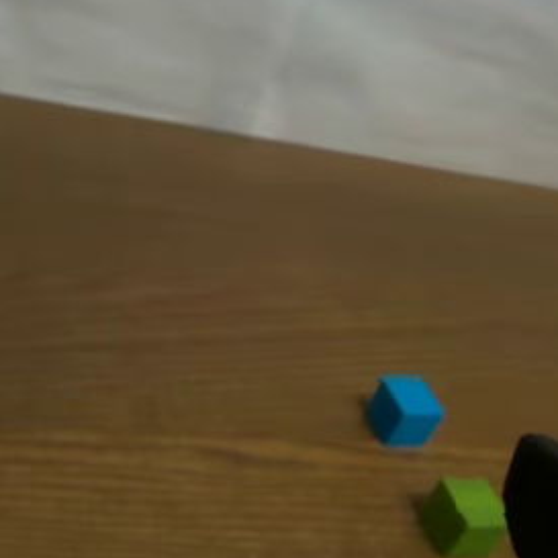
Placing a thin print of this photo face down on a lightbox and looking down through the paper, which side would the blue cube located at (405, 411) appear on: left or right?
left
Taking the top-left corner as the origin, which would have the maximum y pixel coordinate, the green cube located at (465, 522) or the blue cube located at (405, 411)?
the green cube
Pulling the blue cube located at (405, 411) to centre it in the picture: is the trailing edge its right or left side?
right
